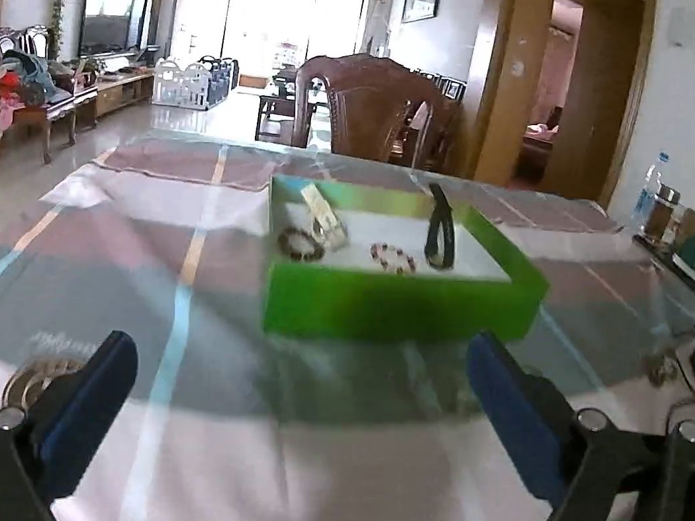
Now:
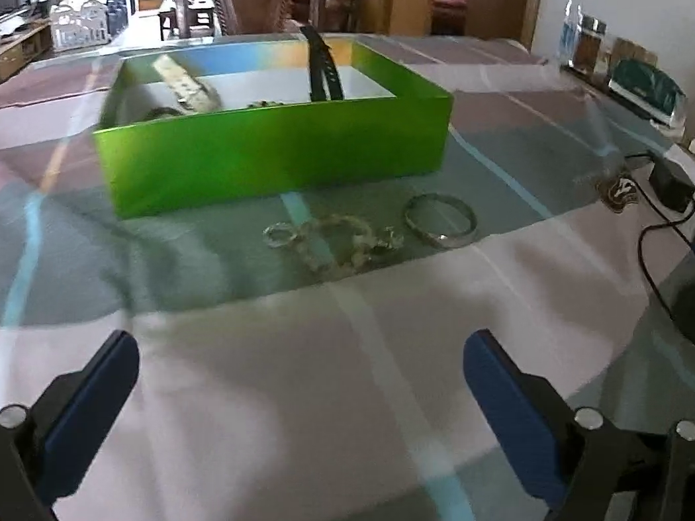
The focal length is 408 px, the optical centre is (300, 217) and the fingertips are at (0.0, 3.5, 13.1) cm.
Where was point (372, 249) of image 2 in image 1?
[471, 404]
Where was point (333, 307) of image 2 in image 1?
[438, 445]
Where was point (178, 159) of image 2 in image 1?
[331, 301]
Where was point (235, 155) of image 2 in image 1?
[372, 306]
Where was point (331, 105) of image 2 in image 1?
[452, 279]
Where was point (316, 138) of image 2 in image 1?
[441, 306]
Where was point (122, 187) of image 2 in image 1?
[277, 310]
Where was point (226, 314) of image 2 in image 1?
[356, 435]
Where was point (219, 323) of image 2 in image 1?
[349, 441]
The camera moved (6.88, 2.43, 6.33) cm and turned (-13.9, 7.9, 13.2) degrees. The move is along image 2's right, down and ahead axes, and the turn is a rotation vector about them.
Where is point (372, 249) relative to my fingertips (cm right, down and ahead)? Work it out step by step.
In image 1: (471, 404)
Lens distortion: too large to triangulate
Depth by eye ≈ 26.7 cm
Right of the camera = (x − centre x) × depth ÷ focal length = (372 − 300) × 26.7 ÷ 408 = 4.7 cm
Down from the camera = (y − centre y) × depth ÷ focal length = (249 − 217) × 26.7 ÷ 408 = 2.1 cm
From the fingertips = (right, down, depth) − fingertips = (4.7, 2.1, 26.7) − (0.0, 3.5, 13.1) = (4.7, -1.4, 13.6) cm
Between the fingers? no
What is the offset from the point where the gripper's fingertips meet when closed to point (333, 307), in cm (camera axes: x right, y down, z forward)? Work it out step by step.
In image 1: (438, 445)
Lens distortion: too large to triangulate
Depth by eye ≈ 22.5 cm
Right of the camera = (x − centre x) × depth ÷ focal length = (333 − 300) × 22.5 ÷ 408 = 1.8 cm
Down from the camera = (y − centre y) × depth ÷ focal length = (307 − 217) × 22.5 ÷ 408 = 5.0 cm
From the fingertips = (right, down, depth) − fingertips = (1.8, 5.0, 22.5) − (0.0, 3.5, 13.1) = (1.8, 1.5, 9.4) cm
Between the fingers? no
